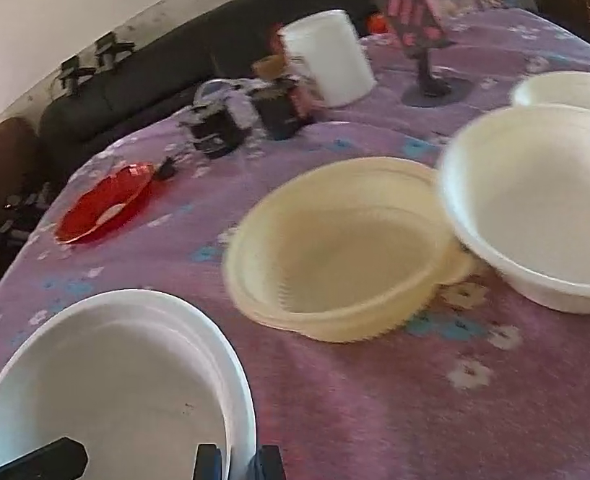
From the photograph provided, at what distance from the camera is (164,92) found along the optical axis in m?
1.56

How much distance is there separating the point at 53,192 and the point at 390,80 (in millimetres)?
1573

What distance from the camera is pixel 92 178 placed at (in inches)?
28.63

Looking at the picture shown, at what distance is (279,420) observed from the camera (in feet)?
0.73

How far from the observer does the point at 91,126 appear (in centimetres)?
159.2

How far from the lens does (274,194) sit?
314 millimetres

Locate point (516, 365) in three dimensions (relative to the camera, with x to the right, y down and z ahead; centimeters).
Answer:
(11.4, 5.6, 19.8)

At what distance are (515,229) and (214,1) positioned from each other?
1.71 metres

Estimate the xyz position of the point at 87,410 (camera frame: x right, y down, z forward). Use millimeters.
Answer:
(-90, 72, 167)

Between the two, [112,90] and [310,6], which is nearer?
[310,6]

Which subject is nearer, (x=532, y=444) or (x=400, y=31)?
(x=532, y=444)

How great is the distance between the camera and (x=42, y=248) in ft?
1.91

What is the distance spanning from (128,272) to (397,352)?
0.29 meters

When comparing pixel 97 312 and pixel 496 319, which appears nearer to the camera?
pixel 97 312

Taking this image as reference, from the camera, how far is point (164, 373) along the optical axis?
16.6cm

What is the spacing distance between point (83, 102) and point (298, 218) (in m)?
1.60

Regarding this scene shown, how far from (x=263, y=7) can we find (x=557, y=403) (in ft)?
5.15

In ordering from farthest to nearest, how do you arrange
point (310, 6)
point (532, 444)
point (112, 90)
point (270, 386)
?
1. point (112, 90)
2. point (310, 6)
3. point (270, 386)
4. point (532, 444)

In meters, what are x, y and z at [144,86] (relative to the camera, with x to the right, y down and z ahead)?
(-0.537, -0.603, 1.545)

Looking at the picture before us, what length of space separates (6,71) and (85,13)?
480 mm

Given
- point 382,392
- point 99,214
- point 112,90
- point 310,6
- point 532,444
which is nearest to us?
point 532,444

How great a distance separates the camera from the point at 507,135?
26.1 centimetres

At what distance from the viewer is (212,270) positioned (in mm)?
356
